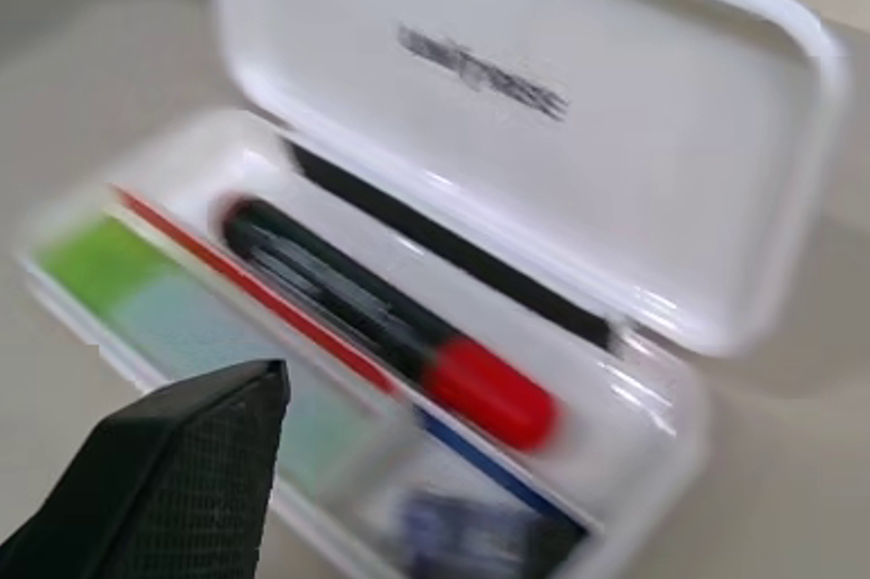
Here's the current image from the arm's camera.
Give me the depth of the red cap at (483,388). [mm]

Somewhere near 224 millimetres.

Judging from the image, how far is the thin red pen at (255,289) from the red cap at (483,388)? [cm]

~7.5 centimetres

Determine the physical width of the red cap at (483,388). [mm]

Roughly 17 millimetres.

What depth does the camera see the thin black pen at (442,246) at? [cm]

26.5 centimetres from the camera.

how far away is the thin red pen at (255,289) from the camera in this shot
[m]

Approximately 0.250 metres.

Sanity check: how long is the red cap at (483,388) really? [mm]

Best guess, 35 millimetres.

